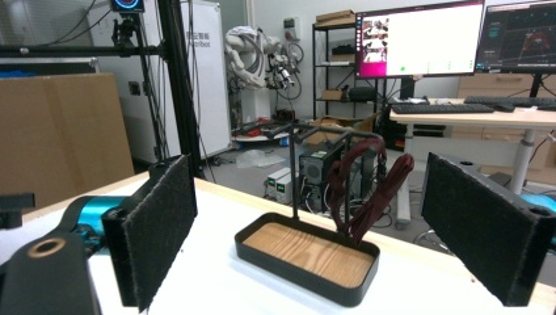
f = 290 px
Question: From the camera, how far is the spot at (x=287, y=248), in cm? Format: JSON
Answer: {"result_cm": 43.2}

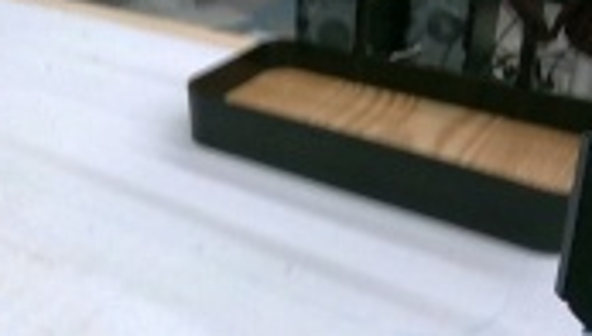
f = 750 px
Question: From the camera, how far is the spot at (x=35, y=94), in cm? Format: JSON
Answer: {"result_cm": 43.6}

